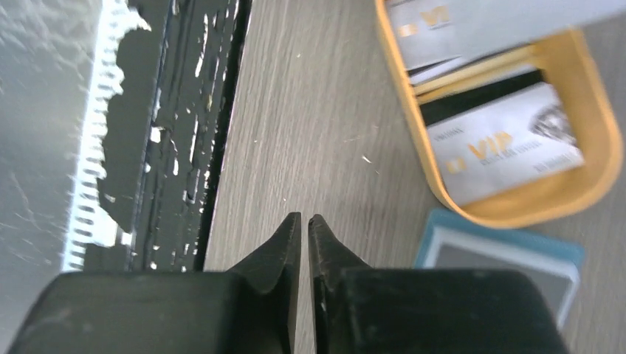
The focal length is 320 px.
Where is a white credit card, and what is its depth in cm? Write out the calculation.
Location: (503, 145)
Opposite edges: (487, 104), (519, 185)
Apparent span = √((519 − 487)² + (185 − 104)²) = 87 px
Physical span ≈ 5.8 cm
Depth = focal length × physical span / apparent span = 320 × 5.8 / 87 = 21.3 cm
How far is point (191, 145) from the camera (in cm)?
26.9
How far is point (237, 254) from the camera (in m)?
0.264
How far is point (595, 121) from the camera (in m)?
0.188
